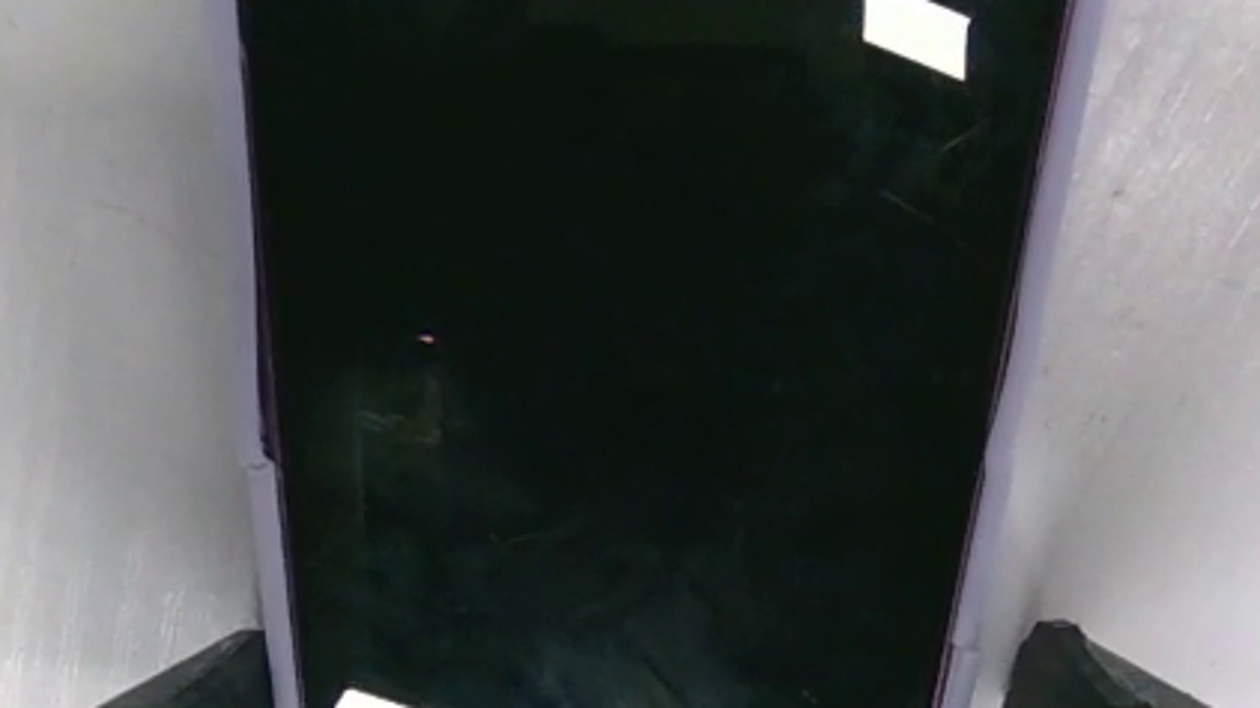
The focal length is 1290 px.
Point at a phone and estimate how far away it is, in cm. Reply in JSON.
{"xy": [655, 22], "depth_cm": 11.3}
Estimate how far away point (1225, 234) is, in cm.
13.2
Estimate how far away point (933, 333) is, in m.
0.127
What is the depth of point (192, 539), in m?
0.146
